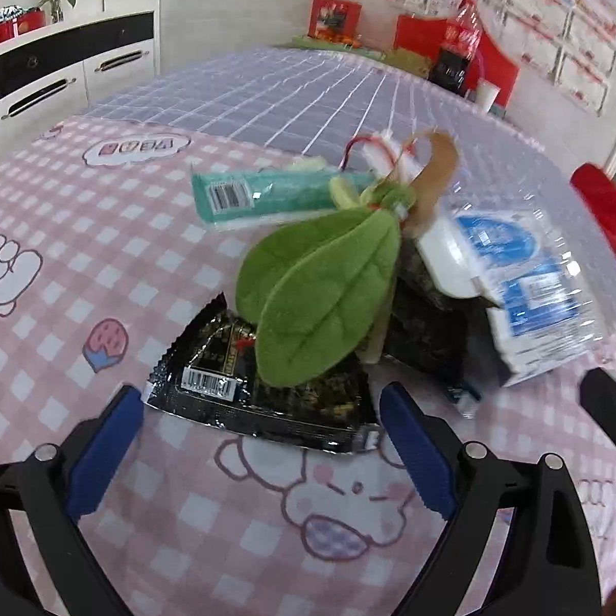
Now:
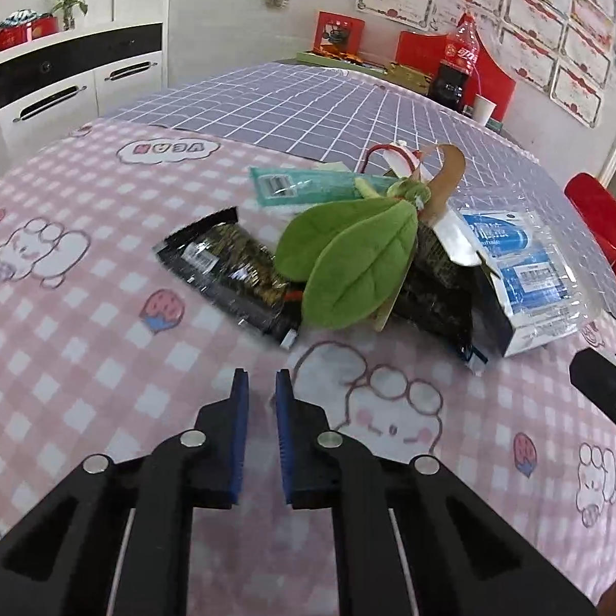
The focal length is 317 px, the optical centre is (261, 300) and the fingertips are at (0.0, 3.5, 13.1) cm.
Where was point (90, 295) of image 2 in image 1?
[38, 325]
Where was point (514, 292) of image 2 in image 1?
[517, 310]
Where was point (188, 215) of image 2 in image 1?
[144, 226]
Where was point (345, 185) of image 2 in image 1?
[319, 187]
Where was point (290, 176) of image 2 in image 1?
[247, 183]
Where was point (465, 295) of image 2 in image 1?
[459, 318]
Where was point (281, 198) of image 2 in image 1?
[233, 211]
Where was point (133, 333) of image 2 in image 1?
[75, 370]
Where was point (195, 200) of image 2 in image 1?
[155, 208]
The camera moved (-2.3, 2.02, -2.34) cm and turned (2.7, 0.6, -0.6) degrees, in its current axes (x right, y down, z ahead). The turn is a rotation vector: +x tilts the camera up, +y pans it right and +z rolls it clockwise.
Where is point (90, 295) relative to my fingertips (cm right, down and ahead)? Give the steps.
Match in image 1: (38, 325)
Lens distortion: too large to triangulate
Estimated depth ≈ 15.2 cm
Right of the camera ≈ -9.2 cm
Down from the camera ≈ -0.2 cm
From the fingertips = (right, down, depth) − fingertips = (-9.2, -0.2, 15.2) − (0.0, 3.5, 13.1) = (-9.2, -3.7, 2.1) cm
If I closed now, would that point be between the fingertips? no
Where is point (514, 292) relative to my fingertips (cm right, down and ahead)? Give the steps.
Match in image 1: (517, 310)
Lens distortion: too large to triangulate
Estimated depth ≈ 16.6 cm
Right of the camera ≈ 17.3 cm
Down from the camera ≈ -0.6 cm
From the fingertips = (right, down, depth) − fingertips = (17.3, -0.6, 16.6) − (0.0, 3.5, 13.1) = (17.3, -4.1, 3.5) cm
If I closed now, would that point be between the fingertips? no
